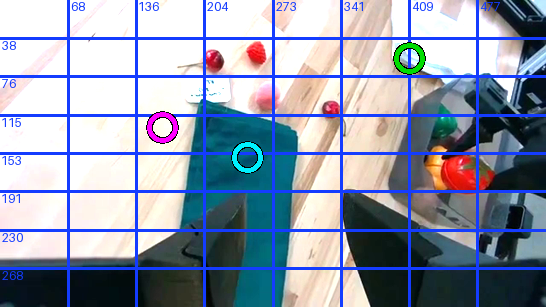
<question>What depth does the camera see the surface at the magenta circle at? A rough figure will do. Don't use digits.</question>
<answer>thirty centimetres</answer>
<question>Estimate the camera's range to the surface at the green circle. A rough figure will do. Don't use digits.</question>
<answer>forty-four centimetres</answer>
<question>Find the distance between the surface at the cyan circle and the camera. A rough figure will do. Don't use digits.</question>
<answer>thirty-two centimetres</answer>
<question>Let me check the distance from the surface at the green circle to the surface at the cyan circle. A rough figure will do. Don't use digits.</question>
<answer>thirty-two centimetres</answer>
